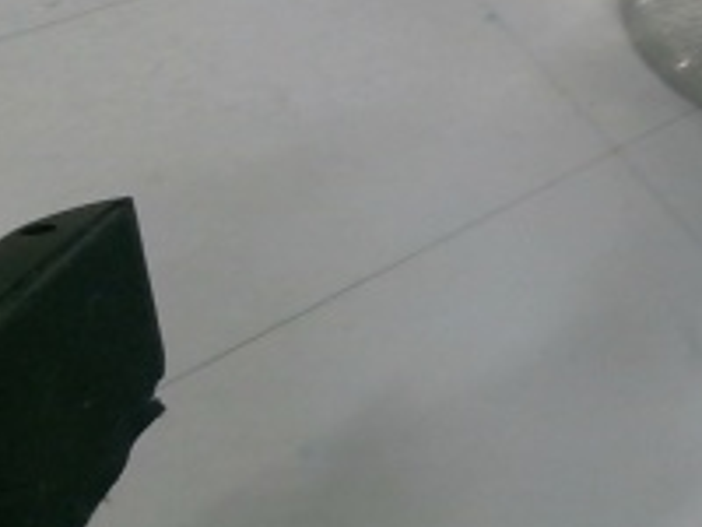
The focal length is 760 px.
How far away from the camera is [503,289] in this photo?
15.4 centimetres

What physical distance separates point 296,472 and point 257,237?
0.049m

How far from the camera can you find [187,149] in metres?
0.171

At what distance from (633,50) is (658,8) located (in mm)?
18

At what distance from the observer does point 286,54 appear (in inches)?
7.33

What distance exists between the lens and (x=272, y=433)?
138 millimetres

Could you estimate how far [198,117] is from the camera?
17.6cm

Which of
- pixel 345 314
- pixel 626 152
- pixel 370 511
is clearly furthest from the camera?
pixel 626 152

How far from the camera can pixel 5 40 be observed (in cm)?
18.6

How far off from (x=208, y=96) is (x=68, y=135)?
0.097 ft

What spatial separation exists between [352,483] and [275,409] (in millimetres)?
19

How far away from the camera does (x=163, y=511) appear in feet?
0.430

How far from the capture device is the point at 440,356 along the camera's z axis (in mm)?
146

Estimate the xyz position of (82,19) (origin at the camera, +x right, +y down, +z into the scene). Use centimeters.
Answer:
(-6.0, -5.5, 19.0)

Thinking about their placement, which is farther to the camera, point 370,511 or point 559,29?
point 559,29

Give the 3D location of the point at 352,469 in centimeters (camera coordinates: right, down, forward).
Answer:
(0.1, 3.6, 13.5)

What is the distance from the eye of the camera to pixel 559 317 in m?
0.151

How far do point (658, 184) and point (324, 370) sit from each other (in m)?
0.088

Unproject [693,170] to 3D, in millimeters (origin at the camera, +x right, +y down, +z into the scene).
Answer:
(81, -22, 171)

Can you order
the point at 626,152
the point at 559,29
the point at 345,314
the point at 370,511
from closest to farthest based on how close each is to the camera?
the point at 370,511, the point at 345,314, the point at 626,152, the point at 559,29

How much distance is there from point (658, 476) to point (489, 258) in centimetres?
5.5

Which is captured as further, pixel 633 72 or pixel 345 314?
pixel 633 72

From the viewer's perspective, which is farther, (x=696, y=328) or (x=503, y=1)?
(x=503, y=1)
